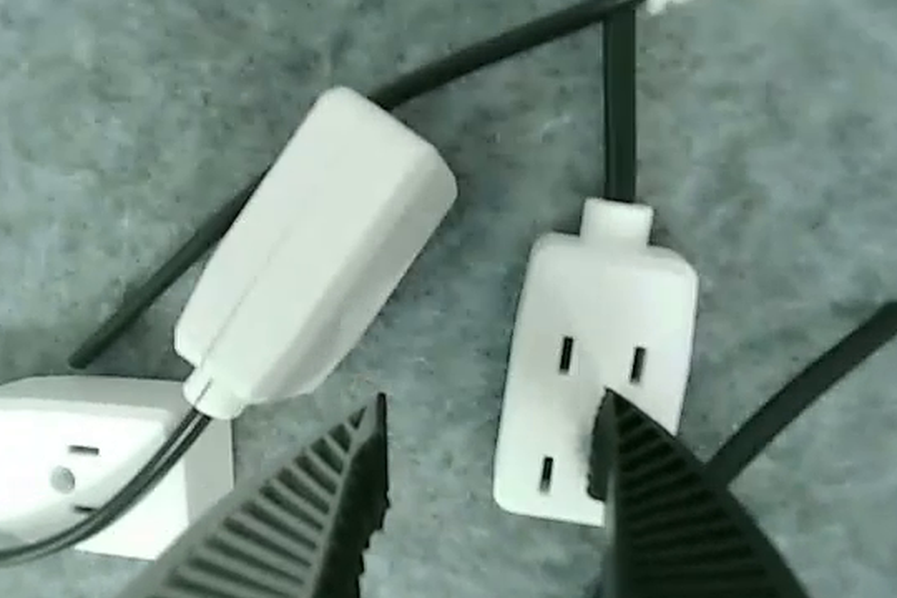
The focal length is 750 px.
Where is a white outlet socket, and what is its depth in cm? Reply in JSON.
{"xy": [593, 379], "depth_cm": 12.2}
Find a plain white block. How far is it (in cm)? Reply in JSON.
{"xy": [316, 268], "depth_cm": 10.7}
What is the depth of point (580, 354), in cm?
12.0
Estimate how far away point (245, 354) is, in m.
0.112
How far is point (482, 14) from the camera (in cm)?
11.7
